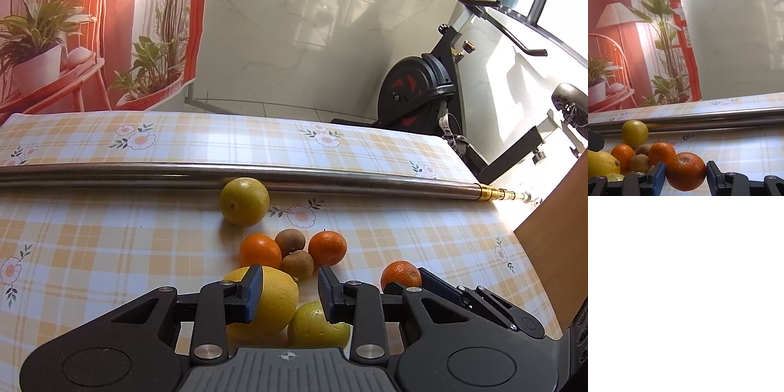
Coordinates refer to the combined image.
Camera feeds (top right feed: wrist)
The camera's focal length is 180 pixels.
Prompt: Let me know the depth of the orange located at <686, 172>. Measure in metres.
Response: Looks like 0.122 metres.

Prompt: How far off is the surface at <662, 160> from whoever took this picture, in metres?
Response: It's roughly 0.216 metres from the lens.

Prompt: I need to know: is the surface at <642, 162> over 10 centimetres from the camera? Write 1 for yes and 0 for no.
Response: 1

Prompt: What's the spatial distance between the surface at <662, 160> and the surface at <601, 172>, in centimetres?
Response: That's roughly 7.8 centimetres.

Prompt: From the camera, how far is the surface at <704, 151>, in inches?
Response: I'd estimate 9.7 inches.

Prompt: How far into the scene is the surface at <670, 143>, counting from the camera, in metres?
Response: Roughly 0.287 metres.

